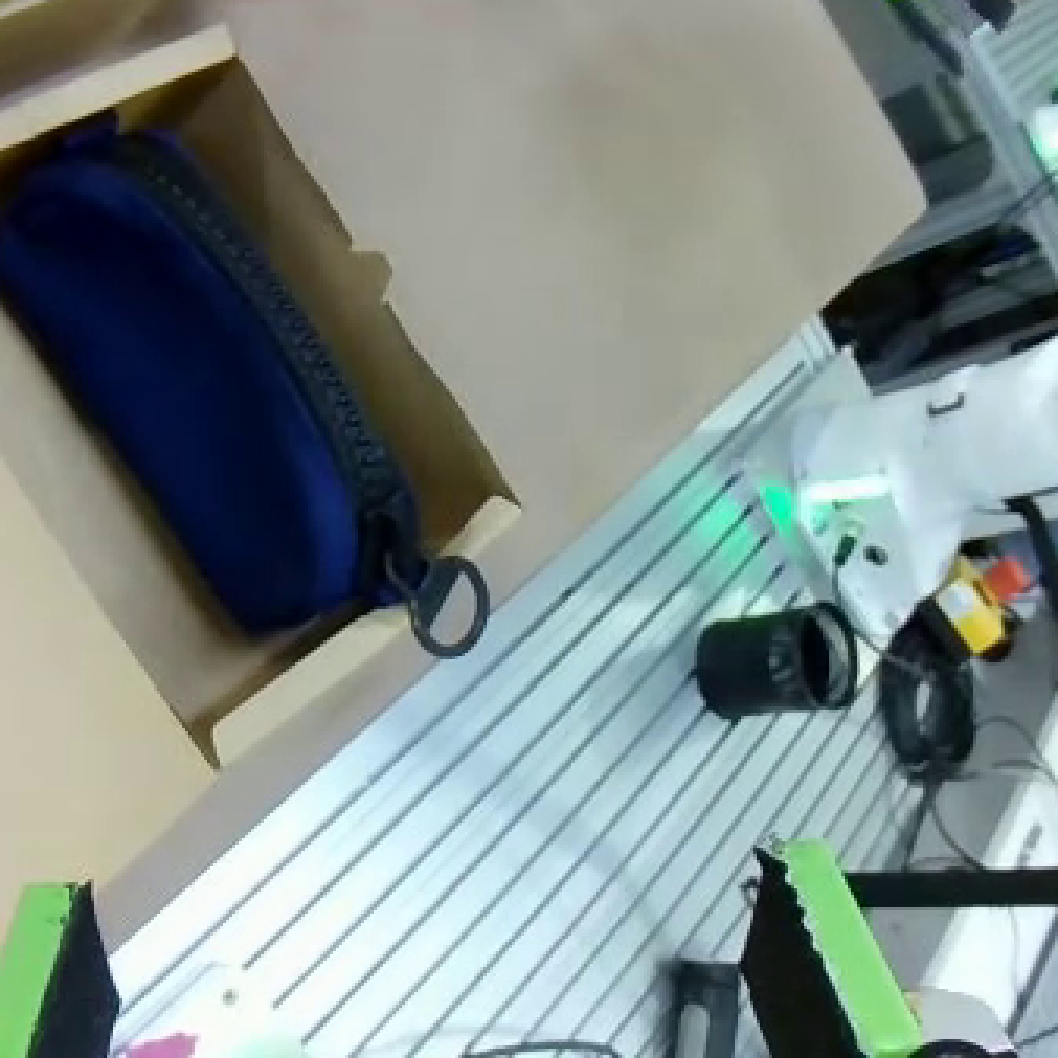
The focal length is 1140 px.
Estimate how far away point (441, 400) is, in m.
0.477
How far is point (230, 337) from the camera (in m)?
0.416
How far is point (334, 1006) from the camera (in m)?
0.651
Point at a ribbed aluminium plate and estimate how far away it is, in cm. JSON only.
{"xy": [500, 868], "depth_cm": 73.4}
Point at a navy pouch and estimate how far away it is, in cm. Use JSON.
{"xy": [124, 265], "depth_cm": 42.1}
